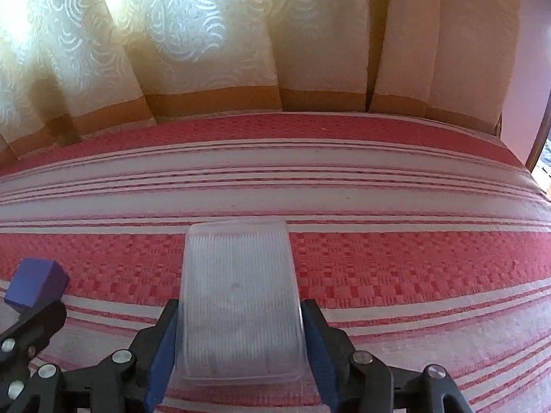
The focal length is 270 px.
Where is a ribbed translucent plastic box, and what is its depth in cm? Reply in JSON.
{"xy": [240, 332], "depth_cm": 10.2}
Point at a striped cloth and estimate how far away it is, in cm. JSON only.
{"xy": [429, 248], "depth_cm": 14.1}
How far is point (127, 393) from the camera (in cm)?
6.3
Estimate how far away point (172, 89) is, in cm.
25.7
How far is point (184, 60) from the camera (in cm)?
22.6
